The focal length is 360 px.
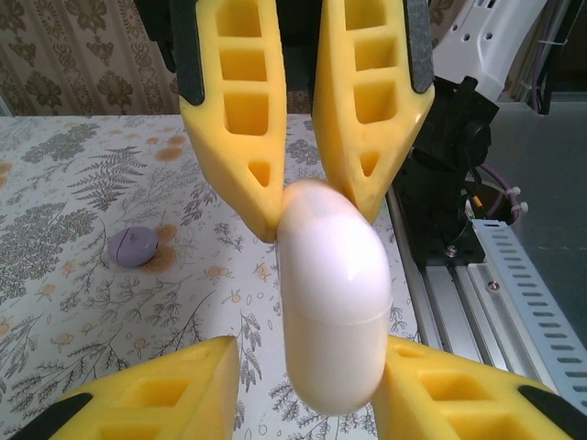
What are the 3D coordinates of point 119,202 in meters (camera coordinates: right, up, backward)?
(-0.224, 0.023, -0.450)

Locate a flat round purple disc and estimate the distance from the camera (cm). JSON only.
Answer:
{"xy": [134, 245], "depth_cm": 36.3}

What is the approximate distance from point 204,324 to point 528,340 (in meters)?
0.277

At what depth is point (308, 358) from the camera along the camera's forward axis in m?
0.065

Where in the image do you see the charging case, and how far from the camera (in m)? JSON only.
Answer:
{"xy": [330, 293], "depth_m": 0.062}

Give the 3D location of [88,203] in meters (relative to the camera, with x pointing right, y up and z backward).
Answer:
(-0.263, 0.021, -0.448)

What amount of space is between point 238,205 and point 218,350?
0.118ft

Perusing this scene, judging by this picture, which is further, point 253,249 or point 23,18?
point 23,18

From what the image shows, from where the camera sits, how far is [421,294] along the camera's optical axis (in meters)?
0.335

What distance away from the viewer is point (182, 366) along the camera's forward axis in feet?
0.240

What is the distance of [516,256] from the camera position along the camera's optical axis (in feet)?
1.211

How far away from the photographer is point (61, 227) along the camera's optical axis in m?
0.416

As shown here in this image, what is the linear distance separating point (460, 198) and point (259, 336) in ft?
0.890

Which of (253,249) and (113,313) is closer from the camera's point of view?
(113,313)

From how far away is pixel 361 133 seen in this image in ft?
0.284

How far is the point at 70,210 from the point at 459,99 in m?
0.451

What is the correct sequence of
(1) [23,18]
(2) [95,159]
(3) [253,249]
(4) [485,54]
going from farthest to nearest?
(1) [23,18]
(2) [95,159]
(3) [253,249]
(4) [485,54]

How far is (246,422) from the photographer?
0.836 feet

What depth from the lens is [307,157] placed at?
520mm
